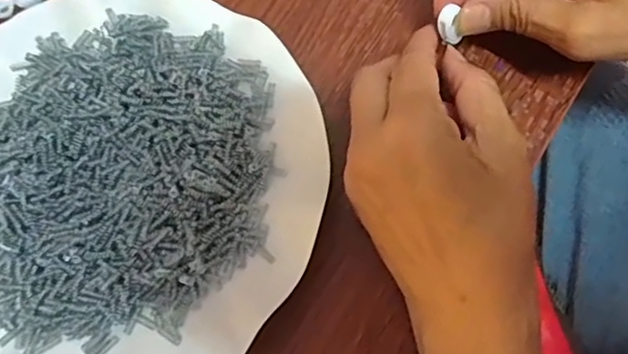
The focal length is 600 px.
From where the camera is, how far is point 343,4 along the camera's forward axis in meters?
0.319

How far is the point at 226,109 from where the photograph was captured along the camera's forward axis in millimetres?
288

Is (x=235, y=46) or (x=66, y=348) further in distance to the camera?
(x=235, y=46)

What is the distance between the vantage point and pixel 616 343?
1.277 ft

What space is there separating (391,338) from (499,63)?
0.480 ft

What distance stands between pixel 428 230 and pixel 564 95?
11.8cm

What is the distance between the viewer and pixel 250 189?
0.922 feet

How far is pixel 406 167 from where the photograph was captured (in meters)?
0.222

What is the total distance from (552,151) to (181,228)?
0.880 ft

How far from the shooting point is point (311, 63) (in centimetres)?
31.1

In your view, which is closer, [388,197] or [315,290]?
[388,197]

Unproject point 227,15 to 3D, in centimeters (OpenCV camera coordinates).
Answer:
(-4.1, -7.9, 29.9)

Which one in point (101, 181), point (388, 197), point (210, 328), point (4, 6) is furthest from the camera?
point (4, 6)

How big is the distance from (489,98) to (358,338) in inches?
4.76

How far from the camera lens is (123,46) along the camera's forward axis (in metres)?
0.301

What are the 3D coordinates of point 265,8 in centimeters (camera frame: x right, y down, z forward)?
(-2.5, -8.9, 31.9)

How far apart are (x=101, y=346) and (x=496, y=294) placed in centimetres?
16.4

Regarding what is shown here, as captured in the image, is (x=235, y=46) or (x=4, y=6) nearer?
(x=235, y=46)

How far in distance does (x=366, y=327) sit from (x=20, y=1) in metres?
0.244

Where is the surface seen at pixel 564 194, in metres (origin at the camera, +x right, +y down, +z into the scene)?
(0.179, 0.013, 0.411)

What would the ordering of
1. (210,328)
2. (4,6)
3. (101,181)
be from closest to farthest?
(210,328)
(101,181)
(4,6)

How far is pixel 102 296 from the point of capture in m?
0.273

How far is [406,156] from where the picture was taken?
0.222m
